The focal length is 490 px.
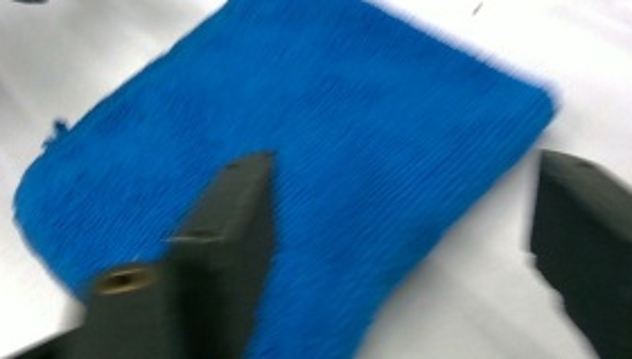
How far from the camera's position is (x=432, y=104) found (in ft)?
0.568

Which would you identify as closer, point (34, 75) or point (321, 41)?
point (321, 41)

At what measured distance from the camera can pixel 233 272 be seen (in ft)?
0.236

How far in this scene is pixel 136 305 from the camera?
0.209 ft

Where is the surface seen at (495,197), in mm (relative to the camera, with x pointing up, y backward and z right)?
(-6, -165, 62)

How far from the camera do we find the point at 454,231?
16.2 centimetres

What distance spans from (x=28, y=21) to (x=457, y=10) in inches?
9.61

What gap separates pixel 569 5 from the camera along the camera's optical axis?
0.680 ft

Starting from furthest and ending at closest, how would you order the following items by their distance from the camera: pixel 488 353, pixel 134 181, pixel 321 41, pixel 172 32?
pixel 172 32
pixel 321 41
pixel 134 181
pixel 488 353

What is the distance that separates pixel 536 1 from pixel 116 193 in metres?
0.195

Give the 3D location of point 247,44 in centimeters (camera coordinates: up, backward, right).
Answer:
(6.0, -21.8, -3.0)

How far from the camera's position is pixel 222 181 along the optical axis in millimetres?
91

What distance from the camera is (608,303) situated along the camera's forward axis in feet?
0.236

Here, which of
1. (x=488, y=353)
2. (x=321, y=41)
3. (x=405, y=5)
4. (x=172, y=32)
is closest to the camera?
(x=488, y=353)

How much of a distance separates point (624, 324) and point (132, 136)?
0.179 metres

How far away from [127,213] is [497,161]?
128 millimetres

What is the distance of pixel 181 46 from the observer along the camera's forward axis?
0.228m

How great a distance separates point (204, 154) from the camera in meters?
0.188

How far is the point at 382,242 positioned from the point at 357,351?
3.3 cm

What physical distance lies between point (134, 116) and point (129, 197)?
40 mm

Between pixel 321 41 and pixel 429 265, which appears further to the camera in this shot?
pixel 321 41

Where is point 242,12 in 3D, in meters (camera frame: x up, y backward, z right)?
(0.078, -0.230, -0.034)

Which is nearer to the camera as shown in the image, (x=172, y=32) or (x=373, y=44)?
(x=373, y=44)
